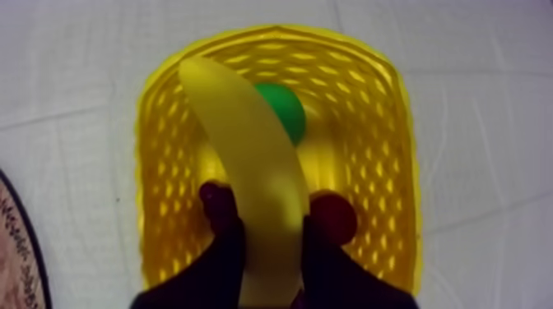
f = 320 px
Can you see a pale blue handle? No.
At which pixel can you see a green fruit, and how far away, in centimeters? (286,109), 23.4 centimeters
Checking: how far is the yellow basket near (396,116) from my camera right now? Give it in centimeters. About 20.7 centimeters from the camera.
